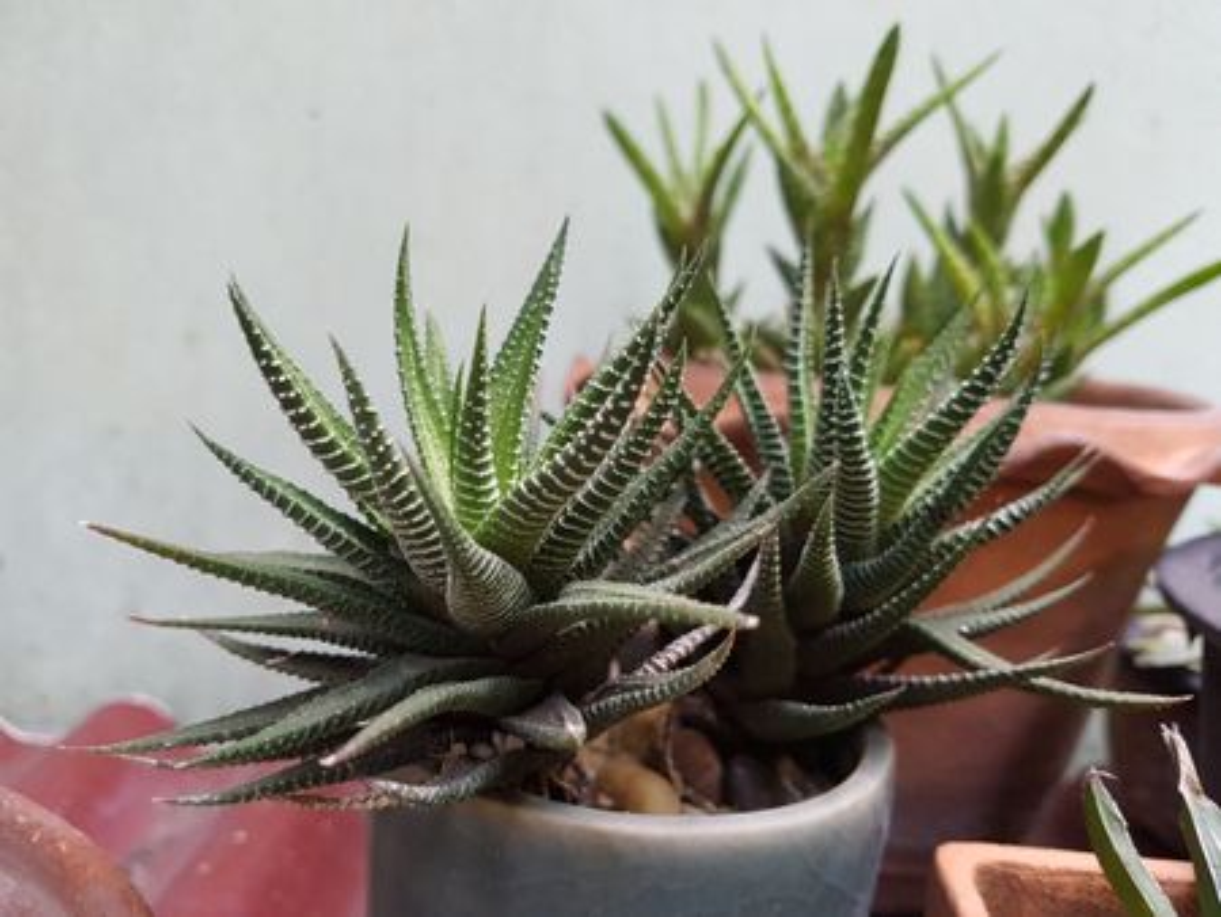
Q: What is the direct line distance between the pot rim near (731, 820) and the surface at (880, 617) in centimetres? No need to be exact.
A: 5
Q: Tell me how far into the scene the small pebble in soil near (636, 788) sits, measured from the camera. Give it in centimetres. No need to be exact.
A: 41
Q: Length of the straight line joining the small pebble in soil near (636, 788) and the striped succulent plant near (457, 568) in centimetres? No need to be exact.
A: 8
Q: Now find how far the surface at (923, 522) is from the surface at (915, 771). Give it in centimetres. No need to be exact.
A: 10
